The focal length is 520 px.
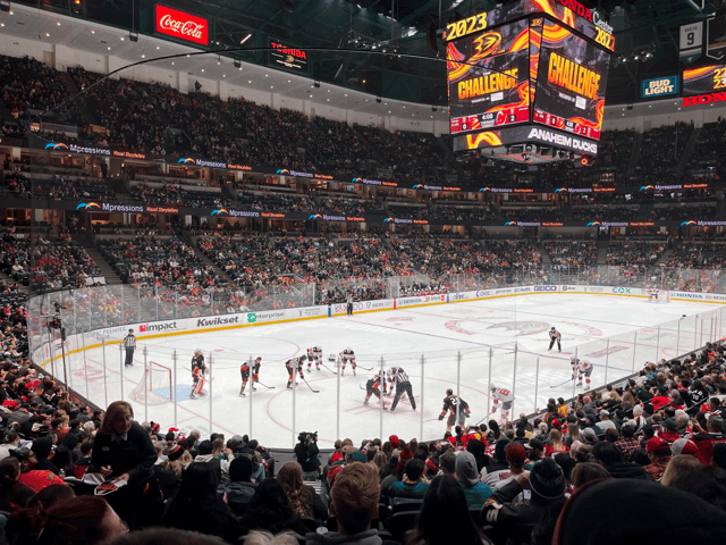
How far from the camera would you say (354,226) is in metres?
51.0

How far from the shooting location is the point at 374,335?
23.6 metres

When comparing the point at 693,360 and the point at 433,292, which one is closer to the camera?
the point at 693,360

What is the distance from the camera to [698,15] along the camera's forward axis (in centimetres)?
3581

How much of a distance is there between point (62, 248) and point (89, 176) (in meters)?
8.91

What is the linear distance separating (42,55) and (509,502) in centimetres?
4061

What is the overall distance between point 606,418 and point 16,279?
78.1 feet

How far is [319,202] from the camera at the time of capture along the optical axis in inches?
1718

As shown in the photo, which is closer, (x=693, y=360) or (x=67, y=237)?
(x=693, y=360)

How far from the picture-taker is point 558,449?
23.2 ft

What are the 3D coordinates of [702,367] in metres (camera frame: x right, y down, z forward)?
(8.33, 2.32, 12.70)

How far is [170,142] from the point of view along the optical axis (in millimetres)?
35781

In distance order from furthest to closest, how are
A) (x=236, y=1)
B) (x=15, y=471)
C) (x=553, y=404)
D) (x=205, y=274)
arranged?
1. (x=236, y=1)
2. (x=205, y=274)
3. (x=553, y=404)
4. (x=15, y=471)

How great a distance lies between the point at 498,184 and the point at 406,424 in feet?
153

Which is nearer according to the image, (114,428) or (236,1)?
(114,428)

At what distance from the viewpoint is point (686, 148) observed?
5147cm

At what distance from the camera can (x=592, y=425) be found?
27.7 ft

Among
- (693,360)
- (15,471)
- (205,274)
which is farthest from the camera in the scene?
(205,274)

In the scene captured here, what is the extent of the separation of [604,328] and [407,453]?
2240 cm

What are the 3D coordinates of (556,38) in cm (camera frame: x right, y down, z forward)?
(747, -905, 2000)

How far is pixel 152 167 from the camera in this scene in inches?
1500

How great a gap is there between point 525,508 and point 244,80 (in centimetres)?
4489

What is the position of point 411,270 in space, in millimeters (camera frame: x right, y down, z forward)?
(3663, -129, 39344)
